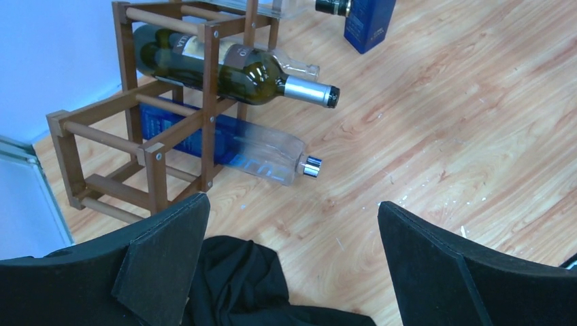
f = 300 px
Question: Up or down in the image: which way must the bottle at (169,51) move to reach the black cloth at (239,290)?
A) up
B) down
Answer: B)

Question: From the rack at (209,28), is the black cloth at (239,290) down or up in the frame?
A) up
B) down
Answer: B)

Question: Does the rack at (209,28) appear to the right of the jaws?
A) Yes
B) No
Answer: B)

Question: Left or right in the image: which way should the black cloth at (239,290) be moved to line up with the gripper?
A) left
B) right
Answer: B)

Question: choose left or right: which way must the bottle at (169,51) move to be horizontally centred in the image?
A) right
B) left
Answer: A)

